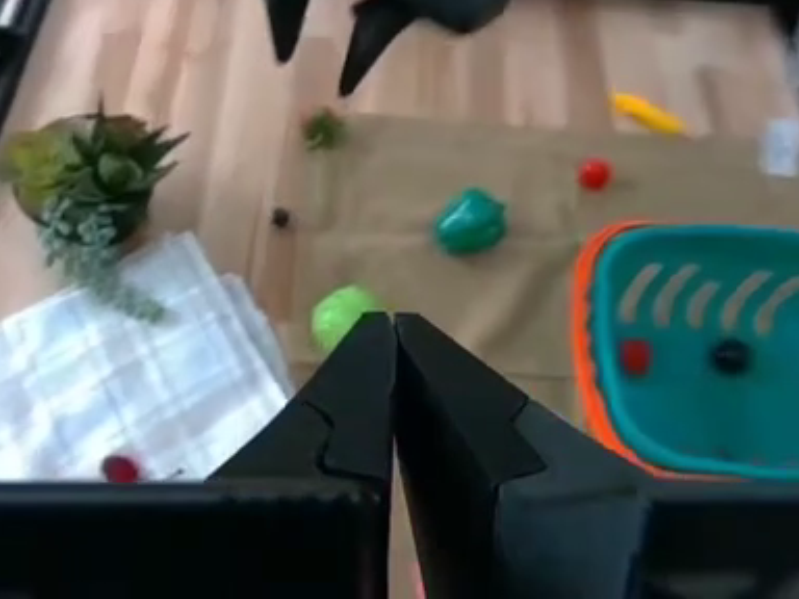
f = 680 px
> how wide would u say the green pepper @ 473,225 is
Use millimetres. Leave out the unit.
54
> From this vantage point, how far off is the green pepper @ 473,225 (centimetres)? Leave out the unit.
51.1
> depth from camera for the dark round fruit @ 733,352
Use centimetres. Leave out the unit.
49.9
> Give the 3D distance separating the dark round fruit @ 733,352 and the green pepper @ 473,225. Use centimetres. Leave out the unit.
21.5
